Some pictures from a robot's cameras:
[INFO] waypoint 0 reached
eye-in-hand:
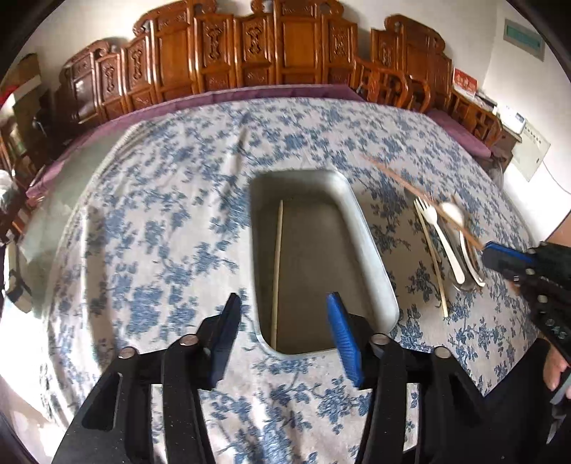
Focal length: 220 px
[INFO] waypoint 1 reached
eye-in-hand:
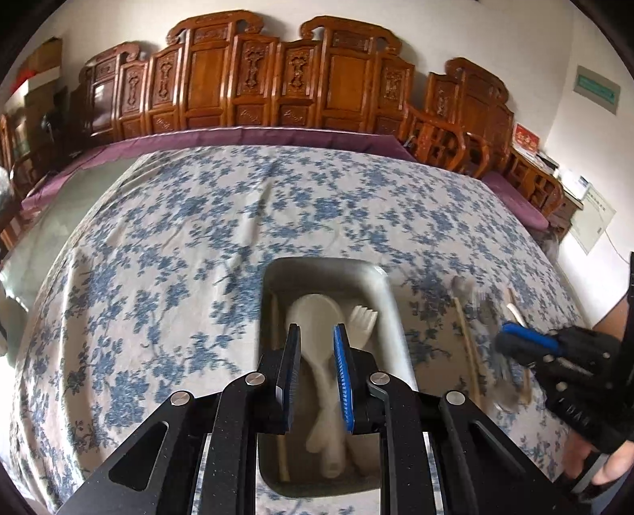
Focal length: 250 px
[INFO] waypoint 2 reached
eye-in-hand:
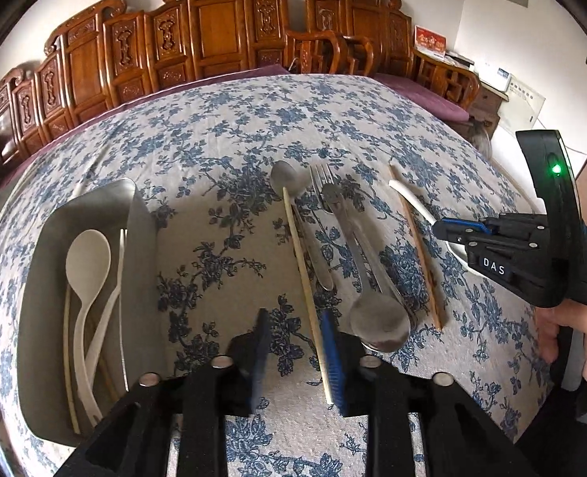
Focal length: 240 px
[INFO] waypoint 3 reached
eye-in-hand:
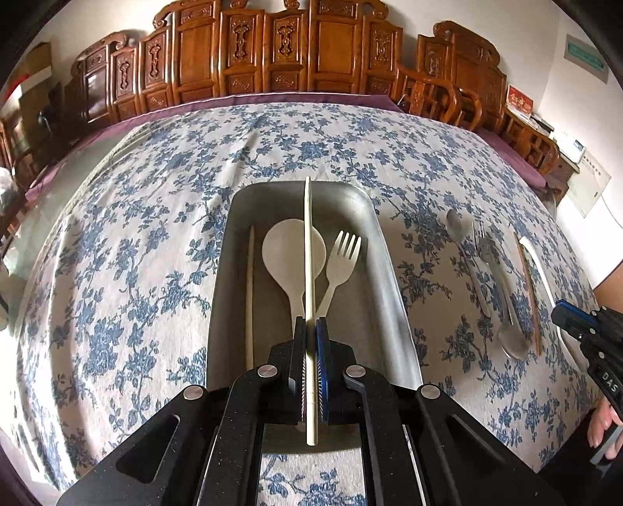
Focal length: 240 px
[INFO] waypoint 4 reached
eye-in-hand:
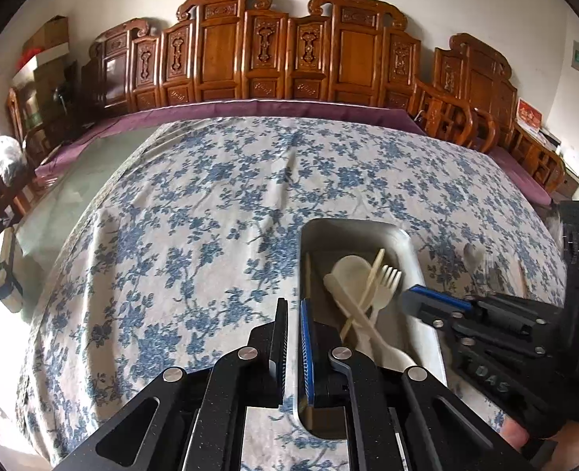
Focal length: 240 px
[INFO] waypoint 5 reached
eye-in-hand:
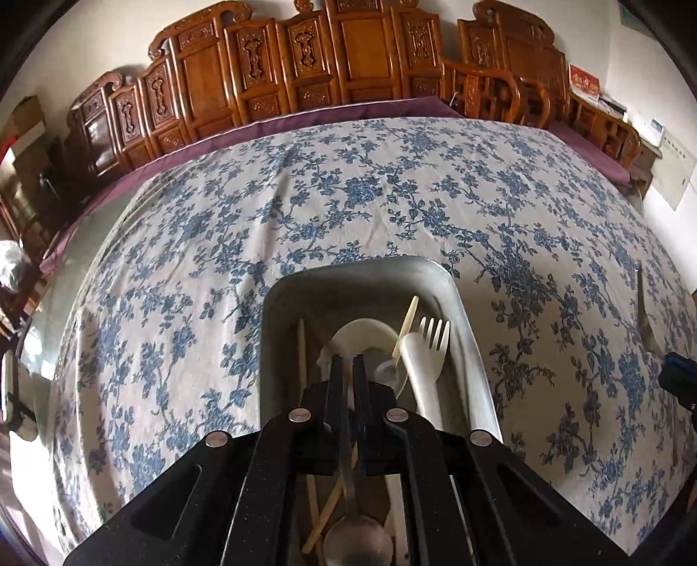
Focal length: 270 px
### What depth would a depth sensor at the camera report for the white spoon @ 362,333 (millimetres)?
173

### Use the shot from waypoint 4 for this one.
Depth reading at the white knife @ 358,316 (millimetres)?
214

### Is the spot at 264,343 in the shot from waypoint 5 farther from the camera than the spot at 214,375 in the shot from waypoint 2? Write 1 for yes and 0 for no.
1

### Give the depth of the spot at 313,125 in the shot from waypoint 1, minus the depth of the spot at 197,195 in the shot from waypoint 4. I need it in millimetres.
753

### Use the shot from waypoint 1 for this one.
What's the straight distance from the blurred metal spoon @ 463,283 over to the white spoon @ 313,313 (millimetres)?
244

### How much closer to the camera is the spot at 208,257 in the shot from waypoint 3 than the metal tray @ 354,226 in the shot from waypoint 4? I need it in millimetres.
38

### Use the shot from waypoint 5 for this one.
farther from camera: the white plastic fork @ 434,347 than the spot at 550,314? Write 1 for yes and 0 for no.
0

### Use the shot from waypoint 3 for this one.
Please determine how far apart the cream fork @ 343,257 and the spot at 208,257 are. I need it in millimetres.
132

